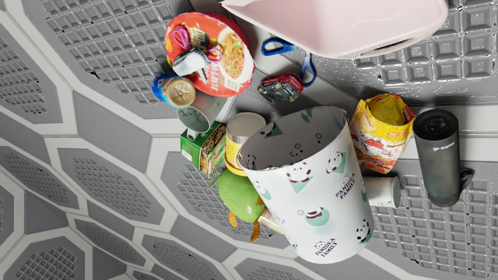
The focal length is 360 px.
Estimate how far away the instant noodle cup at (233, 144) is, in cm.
85.3
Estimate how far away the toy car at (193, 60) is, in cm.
67.1
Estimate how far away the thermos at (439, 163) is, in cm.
66.7
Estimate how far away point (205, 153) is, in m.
0.883
